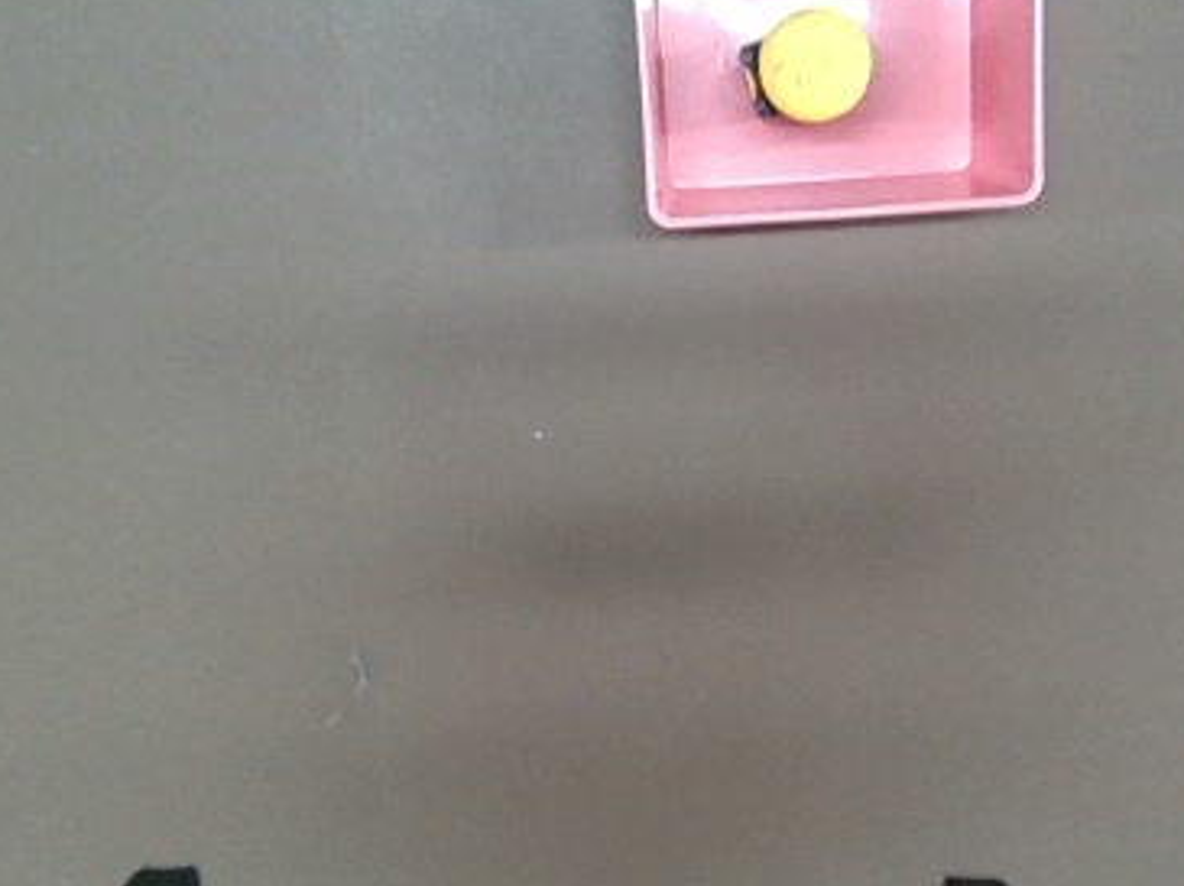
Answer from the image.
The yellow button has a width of 4 centimeters.
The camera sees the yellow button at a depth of 43 centimeters.
